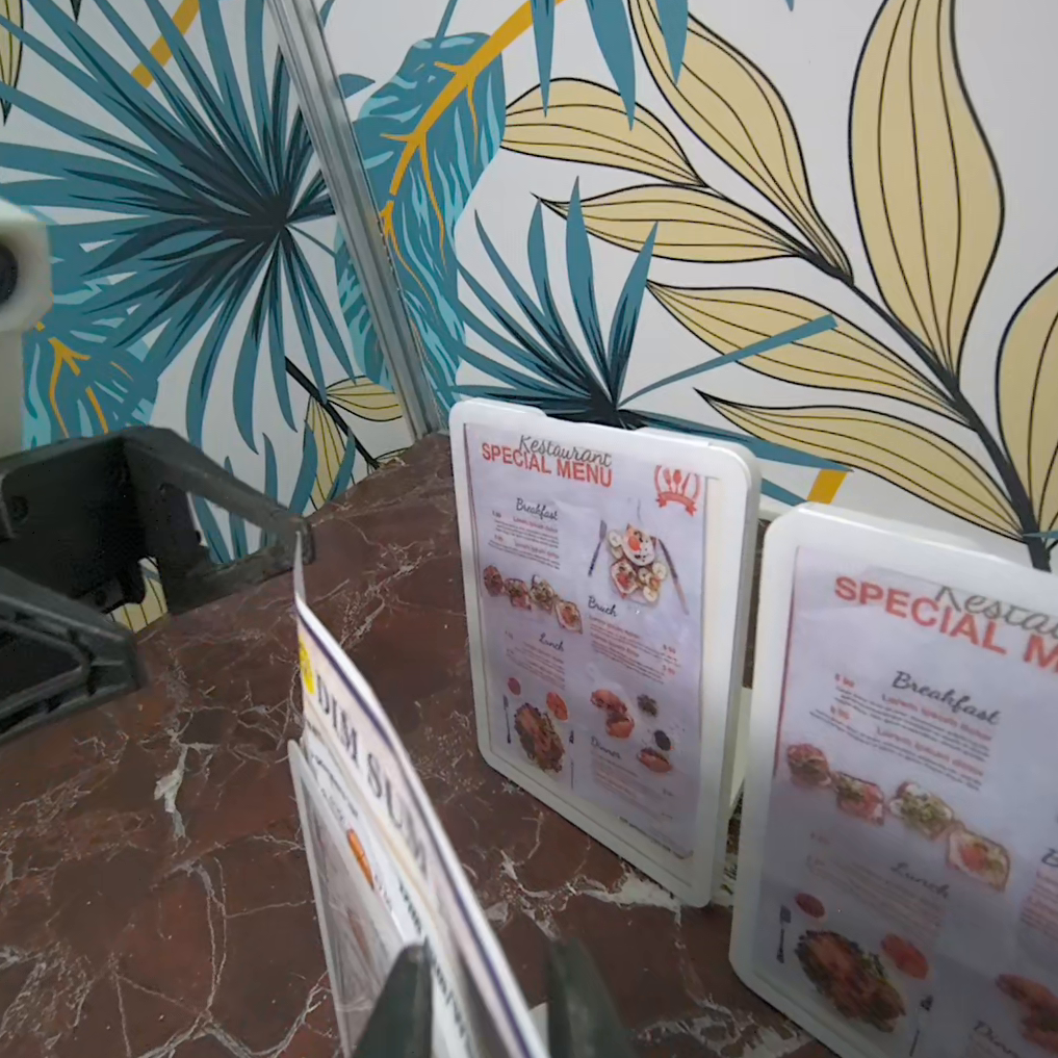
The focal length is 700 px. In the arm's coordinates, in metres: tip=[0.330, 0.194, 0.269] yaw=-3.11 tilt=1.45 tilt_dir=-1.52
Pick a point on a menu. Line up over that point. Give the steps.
Menu: pixel (603, 516)
Spot straight below the gripper: (491, 978)
Gap right in the image ≈ 0.037 m
Gap up in the image ≈ 0.226 m
Image right, in the arm's axes = (cos(yaw), sin(yaw)) = (cos(-3.11), sin(-3.11)) = (-1.000, -0.032)
Image up, in the arm's axes = (-sin(yaw), cos(yaw)) = (0.032, -1.000)
Move = gap right * image right + gap up * image up = 0.037 * (-1.000, -0.032) + 0.226 * (0.032, -1.000) = (-0.030, -0.227) m
Target = tip + move = (0.330, 0.194) + (-0.030, -0.227) = (0.300, -0.033) m
Length of the move = sqrt((-0.030)^2 + (-0.227)^2) = 0.229 m
Lined up already (within 0.02 m)? 0.229 >= 0.02, so no
